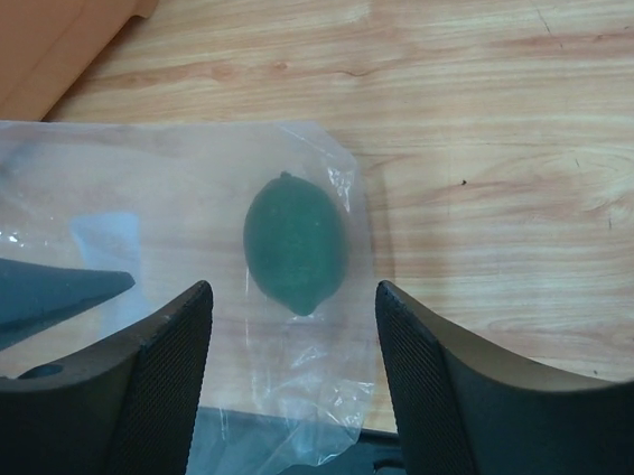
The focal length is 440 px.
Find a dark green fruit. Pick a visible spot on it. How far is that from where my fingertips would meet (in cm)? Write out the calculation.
Where the fingertips would meet: pixel (294, 298), depth ≈ 14.9 cm
Dark green fruit: pixel (294, 242), depth ≈ 28.4 cm
Ahead = object depth - fingertip depth = 28.4 - 14.9 = 13.5 cm
Right of the fingertips ≈ -0.1 cm
Down from the fingertips ≈ -1.8 cm
Distance = sqrt(ahead^2 + right^2 + down^2) = sqrt(13.5^2 + (-0.1)^2 + (-1.8)^2) = 13.6 cm
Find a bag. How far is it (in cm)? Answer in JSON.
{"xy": [169, 196], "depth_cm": 34.9}
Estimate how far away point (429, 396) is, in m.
0.094
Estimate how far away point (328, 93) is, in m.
0.313
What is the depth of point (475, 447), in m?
0.070
